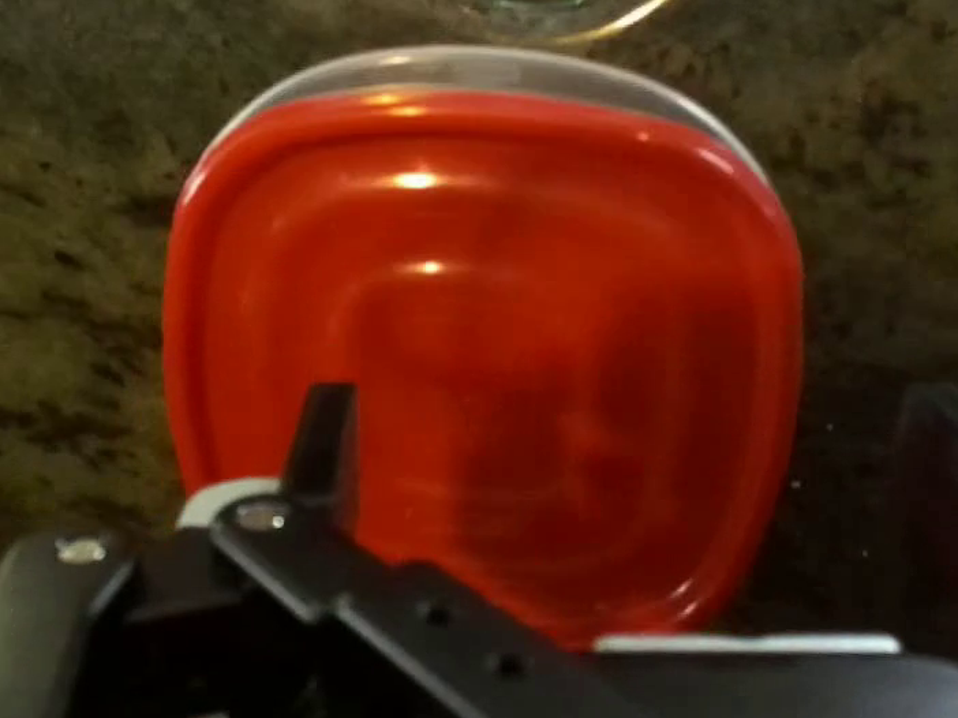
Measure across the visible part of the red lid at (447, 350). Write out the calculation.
Real size ≈ 15.0 cm
Opposite edges: (164, 300), (794, 413)
Size in the image = sqrt((794 - 164)^2 + (413 - 300)^2) = 640 px
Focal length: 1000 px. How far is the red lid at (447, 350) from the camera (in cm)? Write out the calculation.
Depth = focal length * real size / size in the image = 1000 * 15.0 / 640 = 23.4 cm
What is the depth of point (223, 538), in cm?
11.1
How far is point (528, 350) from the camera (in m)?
0.239
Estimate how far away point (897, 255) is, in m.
0.316
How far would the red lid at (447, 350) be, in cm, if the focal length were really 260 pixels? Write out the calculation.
Depth = focal length * real size / size in the image = 260 * 15.0 / 640 = 6.1 cm
